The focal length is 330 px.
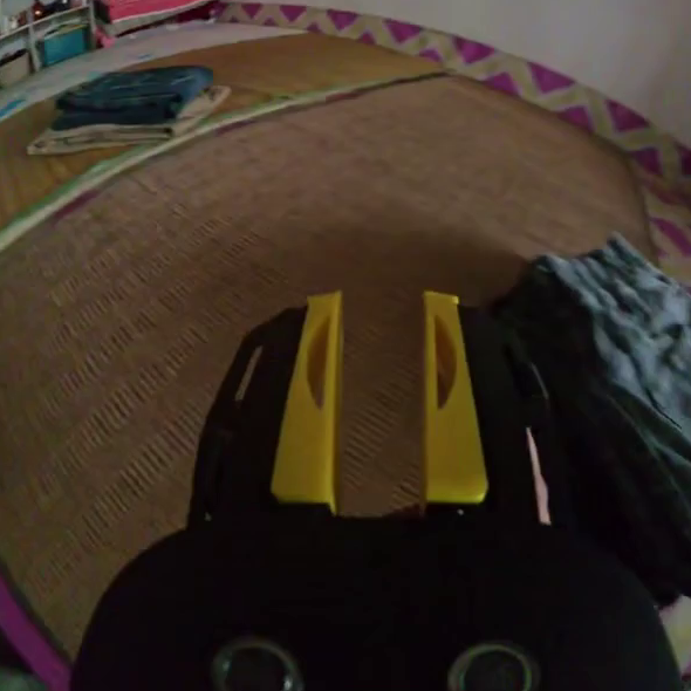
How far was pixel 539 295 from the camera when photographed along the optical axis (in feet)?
1.038

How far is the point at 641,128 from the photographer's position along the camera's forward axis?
861mm

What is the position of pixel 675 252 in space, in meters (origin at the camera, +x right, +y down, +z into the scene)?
(0.858, -0.211, 0.565)

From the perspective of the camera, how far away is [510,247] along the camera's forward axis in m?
0.469

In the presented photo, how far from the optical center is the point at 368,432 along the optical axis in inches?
11.48

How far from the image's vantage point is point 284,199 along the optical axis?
47.3cm

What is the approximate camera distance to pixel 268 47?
1064mm

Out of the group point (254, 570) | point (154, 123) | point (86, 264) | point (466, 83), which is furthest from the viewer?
point (466, 83)

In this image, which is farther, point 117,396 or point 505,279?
point 505,279

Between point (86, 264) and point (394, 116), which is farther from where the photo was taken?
point (394, 116)

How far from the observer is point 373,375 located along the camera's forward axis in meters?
0.324

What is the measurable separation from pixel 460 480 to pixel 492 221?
21.53 inches

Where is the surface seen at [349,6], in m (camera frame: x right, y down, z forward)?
(-0.042, -1.813, 1.194)

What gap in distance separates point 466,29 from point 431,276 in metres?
1.549

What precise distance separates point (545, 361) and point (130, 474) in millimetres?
383

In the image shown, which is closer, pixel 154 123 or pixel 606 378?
pixel 606 378

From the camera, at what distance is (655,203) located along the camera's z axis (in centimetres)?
70.8

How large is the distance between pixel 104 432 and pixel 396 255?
1.289ft

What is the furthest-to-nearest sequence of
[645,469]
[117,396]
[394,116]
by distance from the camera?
[394,116] > [117,396] > [645,469]

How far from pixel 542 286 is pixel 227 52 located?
4.958 ft

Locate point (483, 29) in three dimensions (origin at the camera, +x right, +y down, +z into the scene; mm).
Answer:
(599, -1428, 977)

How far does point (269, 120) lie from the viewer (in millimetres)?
626

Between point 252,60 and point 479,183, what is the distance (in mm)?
1022
